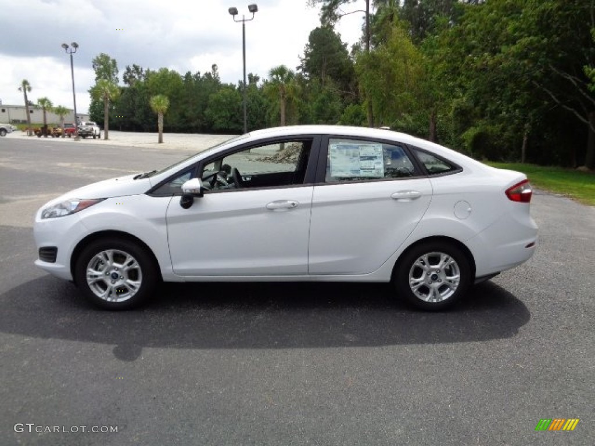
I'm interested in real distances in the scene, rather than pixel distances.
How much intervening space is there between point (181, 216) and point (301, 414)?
6.92 ft

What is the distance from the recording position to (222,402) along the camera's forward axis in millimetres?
2938

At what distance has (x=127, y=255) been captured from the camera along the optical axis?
425cm

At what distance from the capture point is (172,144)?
1913 inches

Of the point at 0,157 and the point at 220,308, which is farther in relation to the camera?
the point at 0,157

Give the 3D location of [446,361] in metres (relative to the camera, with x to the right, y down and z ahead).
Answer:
(1.10, 1.02, 3.46)

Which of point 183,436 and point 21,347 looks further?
point 21,347

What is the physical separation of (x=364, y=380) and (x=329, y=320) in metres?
1.02

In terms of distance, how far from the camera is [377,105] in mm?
29094

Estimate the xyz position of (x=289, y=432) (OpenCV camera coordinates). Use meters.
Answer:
(-0.04, 1.18, 2.65)

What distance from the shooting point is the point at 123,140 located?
178 ft

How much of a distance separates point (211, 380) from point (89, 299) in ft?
6.00

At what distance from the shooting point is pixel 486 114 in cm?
2625

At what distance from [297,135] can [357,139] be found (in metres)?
0.57

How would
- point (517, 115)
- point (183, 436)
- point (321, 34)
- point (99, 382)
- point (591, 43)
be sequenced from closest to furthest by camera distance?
point (183, 436)
point (99, 382)
point (591, 43)
point (517, 115)
point (321, 34)

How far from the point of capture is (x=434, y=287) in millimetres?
4320

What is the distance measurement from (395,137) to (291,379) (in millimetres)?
2463

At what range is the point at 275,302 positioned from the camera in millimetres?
4629

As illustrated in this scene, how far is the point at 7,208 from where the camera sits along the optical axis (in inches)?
378

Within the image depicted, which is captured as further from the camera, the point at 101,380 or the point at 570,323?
the point at 570,323

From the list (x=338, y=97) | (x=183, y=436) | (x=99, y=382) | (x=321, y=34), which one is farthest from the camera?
(x=321, y=34)

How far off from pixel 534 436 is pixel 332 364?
1336mm

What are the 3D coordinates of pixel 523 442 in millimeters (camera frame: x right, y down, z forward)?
(1239, 1201, 2576)
